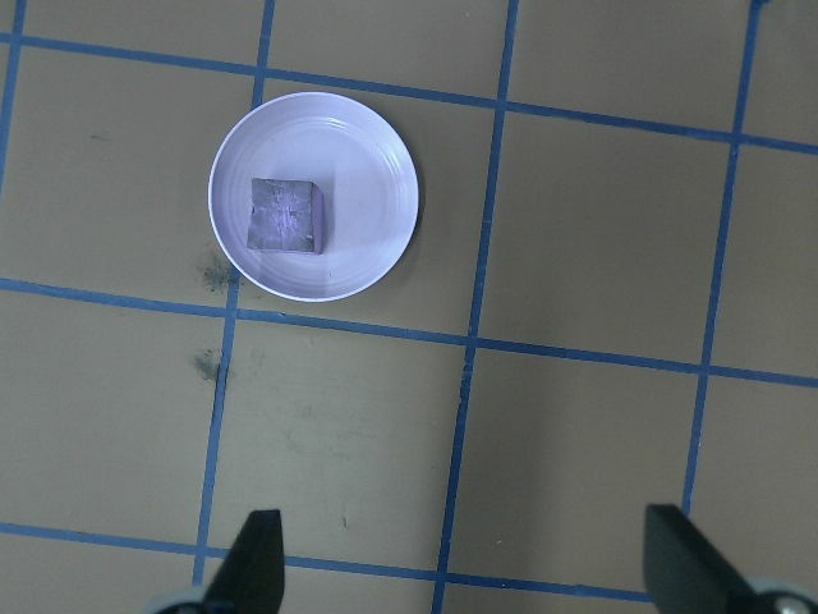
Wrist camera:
The width of the plate located at (325, 140) is 7.8 inches.
Measured from the camera, the plate located at (325, 140) is 22.9 inches away.
Along the camera's viewing axis, the purple block located at (288, 207) is 20.6 inches out.
